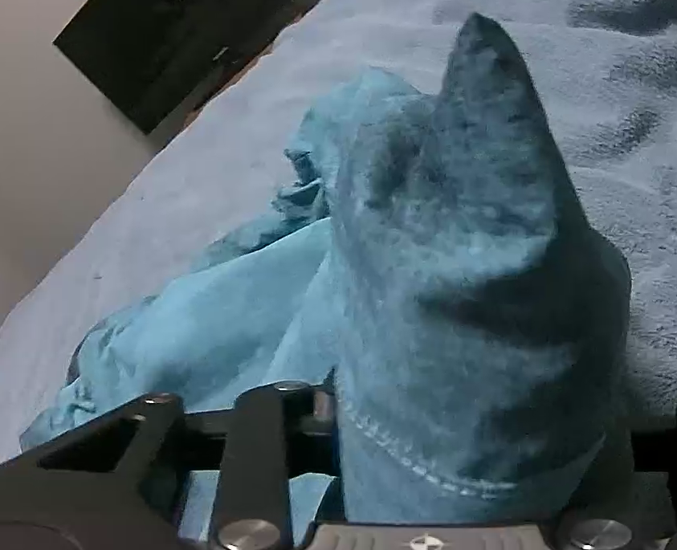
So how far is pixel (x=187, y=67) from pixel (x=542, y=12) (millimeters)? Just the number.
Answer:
1893
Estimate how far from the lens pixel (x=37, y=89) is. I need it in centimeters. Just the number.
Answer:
224.5
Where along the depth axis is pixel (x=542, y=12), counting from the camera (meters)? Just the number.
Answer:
0.374
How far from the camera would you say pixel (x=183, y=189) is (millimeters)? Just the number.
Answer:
818
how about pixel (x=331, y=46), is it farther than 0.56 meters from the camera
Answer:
yes
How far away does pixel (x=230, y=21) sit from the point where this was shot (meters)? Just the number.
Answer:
1.961
